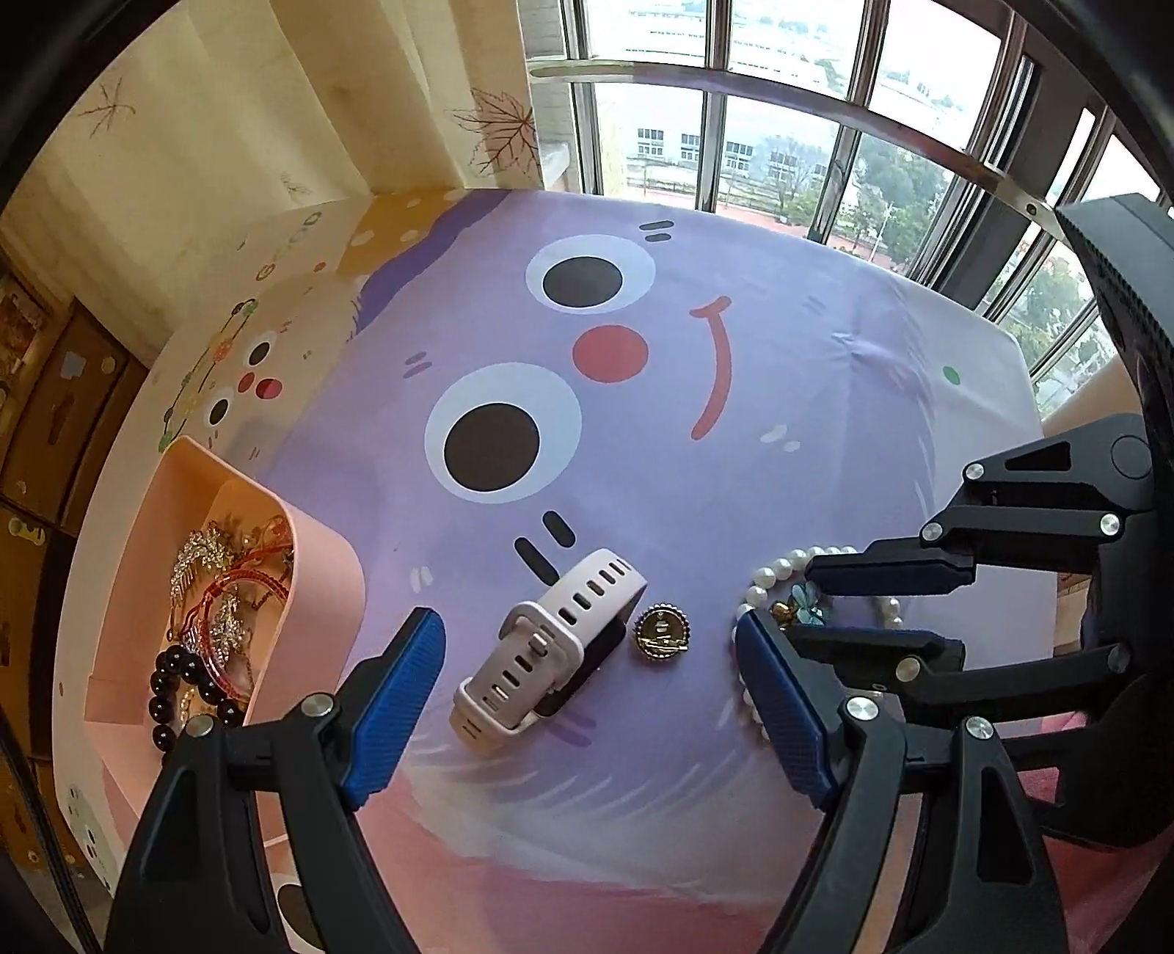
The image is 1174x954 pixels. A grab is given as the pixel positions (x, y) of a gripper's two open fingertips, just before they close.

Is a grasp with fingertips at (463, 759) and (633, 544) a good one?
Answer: Yes

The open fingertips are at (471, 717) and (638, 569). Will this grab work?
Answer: No

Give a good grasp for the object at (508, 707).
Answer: [[495, 607], [604, 707]]

